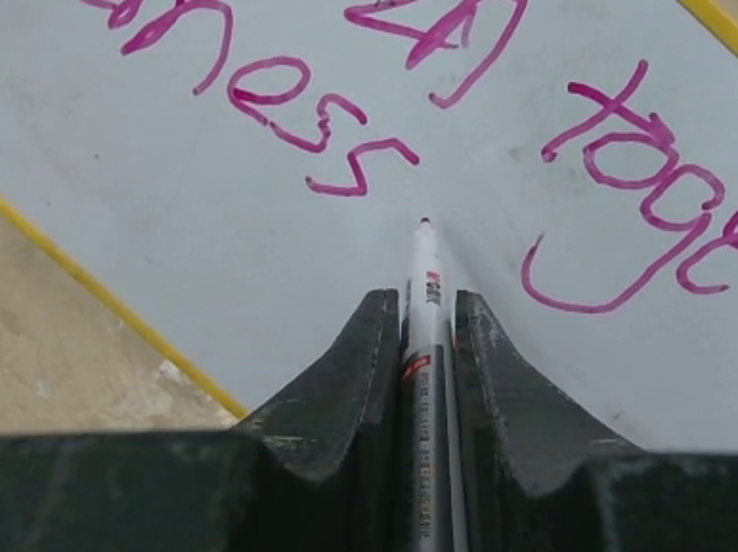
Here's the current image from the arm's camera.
Q: Where along the depth axis is the point at (507, 128), counting from the camera (cm)? Reply in plain English.
A: Its depth is about 20.8 cm.
Q: Estimate the camera's range to the point at (549, 398). In cm, please. Reply in plain English.
A: Estimated at 9.2 cm.
Q: If you measured straight from the point at (203, 199) to the point at (507, 128) with a ruler, what would you get (cm)? Reply in plain English.
A: Straight line: 10.1 cm.
